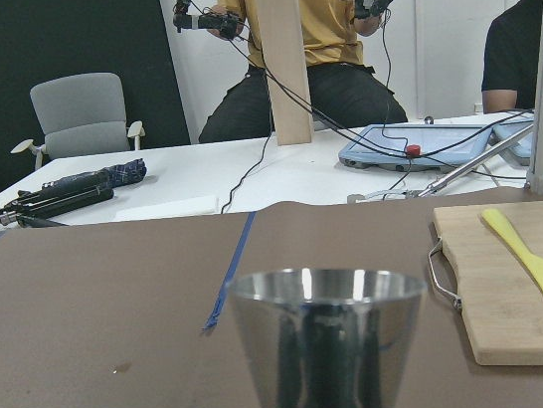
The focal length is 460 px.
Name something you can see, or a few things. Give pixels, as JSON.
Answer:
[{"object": "cup", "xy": [325, 352]}]

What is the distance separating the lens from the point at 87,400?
1.267 feet

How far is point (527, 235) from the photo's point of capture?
467 mm

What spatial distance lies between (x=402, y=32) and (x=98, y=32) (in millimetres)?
1498

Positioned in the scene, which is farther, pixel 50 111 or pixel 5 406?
pixel 50 111

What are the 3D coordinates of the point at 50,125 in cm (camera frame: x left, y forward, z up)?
(110.6, 233.9, 39.1)

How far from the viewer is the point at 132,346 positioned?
43.8cm

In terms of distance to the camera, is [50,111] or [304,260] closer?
[304,260]

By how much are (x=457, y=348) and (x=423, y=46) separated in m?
2.218

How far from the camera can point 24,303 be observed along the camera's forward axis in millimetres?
539

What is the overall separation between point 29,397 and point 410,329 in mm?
342

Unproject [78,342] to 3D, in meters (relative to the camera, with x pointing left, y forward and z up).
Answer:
(0.189, 0.457, -0.135)

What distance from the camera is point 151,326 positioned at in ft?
1.512

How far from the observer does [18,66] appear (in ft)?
7.773

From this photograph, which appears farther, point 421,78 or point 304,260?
point 421,78

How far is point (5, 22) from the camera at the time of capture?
2288 mm

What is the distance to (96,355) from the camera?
434 millimetres

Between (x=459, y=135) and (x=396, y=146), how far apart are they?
143 mm
